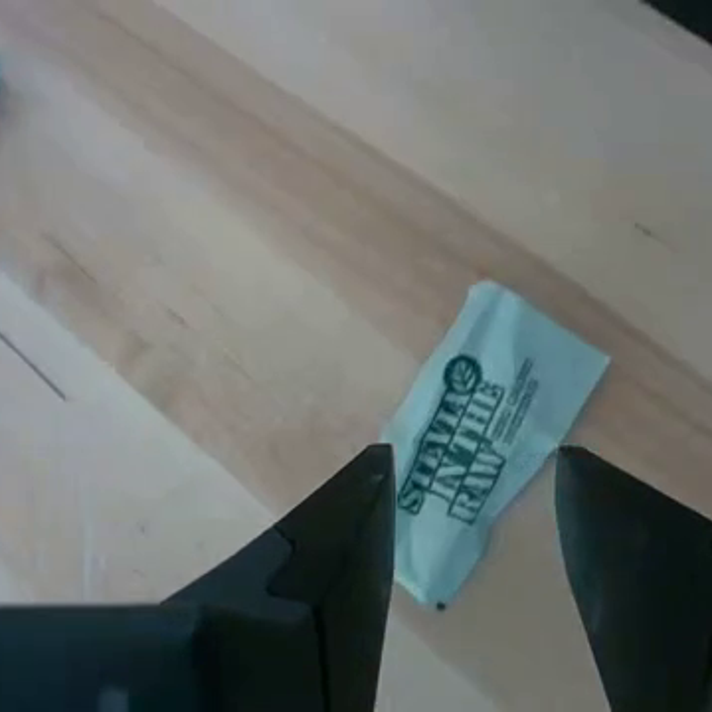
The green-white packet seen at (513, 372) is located 1.1 inches from the end effector's fingertips.
